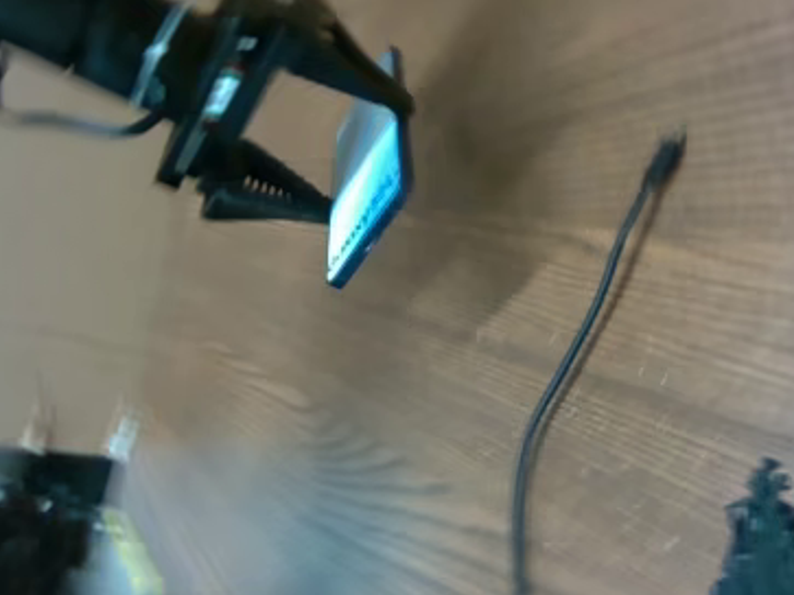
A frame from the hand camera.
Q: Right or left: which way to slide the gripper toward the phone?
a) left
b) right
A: a) left
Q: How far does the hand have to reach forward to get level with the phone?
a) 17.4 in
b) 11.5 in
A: b) 11.5 in
